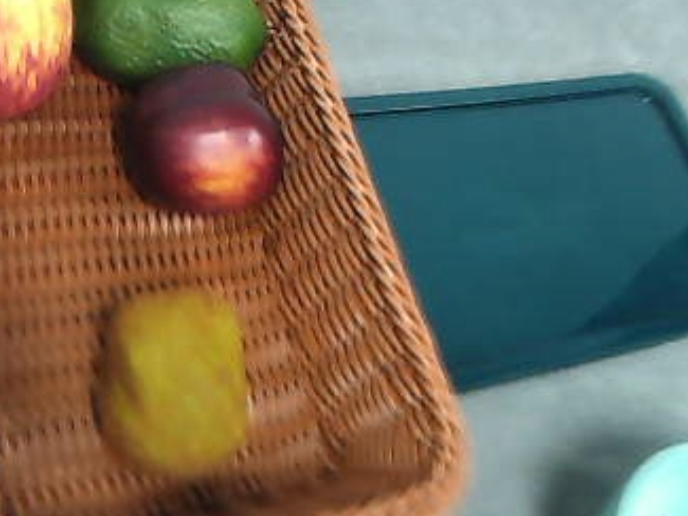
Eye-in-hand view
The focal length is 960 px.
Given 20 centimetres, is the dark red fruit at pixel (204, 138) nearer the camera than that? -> no
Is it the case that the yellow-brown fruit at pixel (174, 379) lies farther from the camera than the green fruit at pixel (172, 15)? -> no
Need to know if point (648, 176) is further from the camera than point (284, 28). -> yes
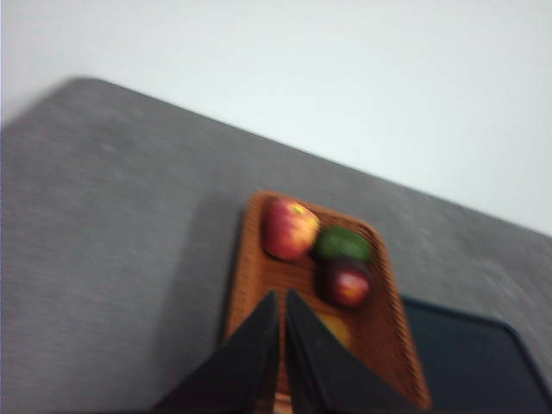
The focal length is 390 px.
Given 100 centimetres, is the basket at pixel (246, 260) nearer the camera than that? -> yes
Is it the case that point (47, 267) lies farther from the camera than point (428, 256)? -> no
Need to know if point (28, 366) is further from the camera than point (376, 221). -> no
